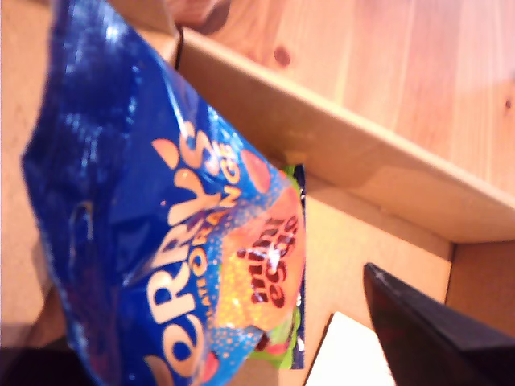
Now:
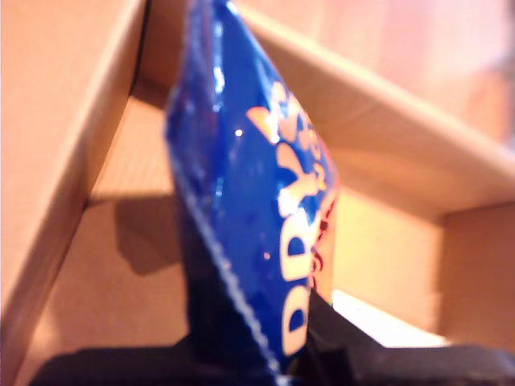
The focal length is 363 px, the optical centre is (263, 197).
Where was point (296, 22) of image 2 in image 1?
[328, 45]
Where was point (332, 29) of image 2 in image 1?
[363, 47]
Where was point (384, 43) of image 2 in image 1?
[414, 54]
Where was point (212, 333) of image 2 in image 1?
on the gripper
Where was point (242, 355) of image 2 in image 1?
on the gripper
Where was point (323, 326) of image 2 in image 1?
on the gripper
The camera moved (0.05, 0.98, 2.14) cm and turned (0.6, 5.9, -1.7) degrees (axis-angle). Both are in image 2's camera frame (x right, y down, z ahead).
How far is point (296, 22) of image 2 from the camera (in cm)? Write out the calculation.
In image 1: (328, 45)
Lens distortion: small
Without the rotation = (328, 45) rotated by (-0.6, -5.9, 1.7) degrees = (294, 53)
Disparity in y = 53 − 22 = 31 px
Pixels from centre = 53 − 197 = -144 px
Depth = (focal length × move down − pixels from centre × move ahead) ÷ disparity = (363 × 0.98 − (-144) × 2.14) ÷ 31 = (355.74 − (-308.16)) ÷ 31 = 663.9 ÷ 31 = 21.4 cm
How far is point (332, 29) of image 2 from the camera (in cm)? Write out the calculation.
In image 1: (363, 47)
Lens distortion: small
Without the rotation = (363, 47) rotated by (-0.6, -5.9, 1.7) degrees = (328, 57)
Disparity in y = 57 − 29 = 28 px
Pixels from centre = 57 − 197 = -140 px
Depth = (focal length × move down − pixels from centre × move ahead) ÷ disparity = (363 × 0.98 − (-140) × 2.14) ÷ 28 = (355.74 − (-299.6)) ÷ 28 = 655.34 ÷ 28 = 23.4 cm
